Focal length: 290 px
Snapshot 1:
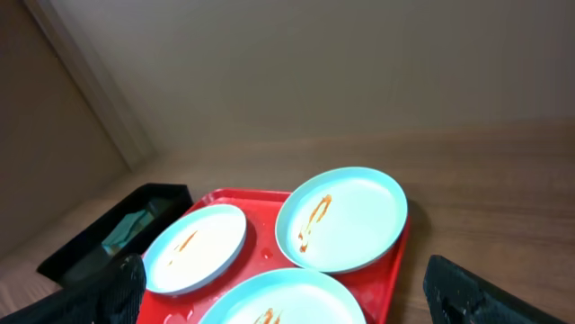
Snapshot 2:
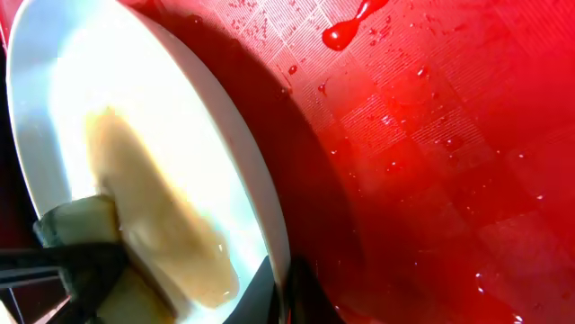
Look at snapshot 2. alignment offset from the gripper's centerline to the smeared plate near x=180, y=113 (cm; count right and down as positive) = (-3.7, -4.3)
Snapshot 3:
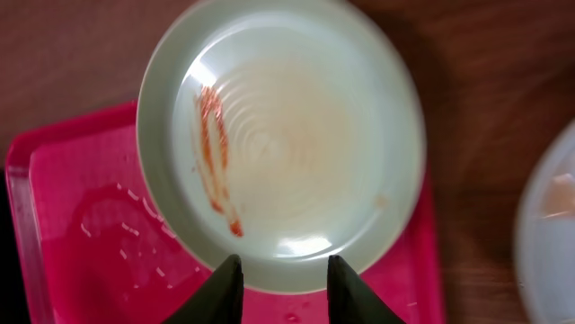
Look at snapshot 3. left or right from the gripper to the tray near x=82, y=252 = left
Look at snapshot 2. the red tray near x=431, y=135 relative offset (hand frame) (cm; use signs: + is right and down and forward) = (3.3, -4.9, -1.0)
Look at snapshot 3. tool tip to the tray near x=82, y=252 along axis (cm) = 15.8
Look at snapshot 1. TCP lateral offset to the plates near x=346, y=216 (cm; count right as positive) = 8.6
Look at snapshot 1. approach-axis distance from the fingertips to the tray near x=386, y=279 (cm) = 16.7
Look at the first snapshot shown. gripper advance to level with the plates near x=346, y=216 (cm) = 27.5
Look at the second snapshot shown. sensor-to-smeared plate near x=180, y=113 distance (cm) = 10.4
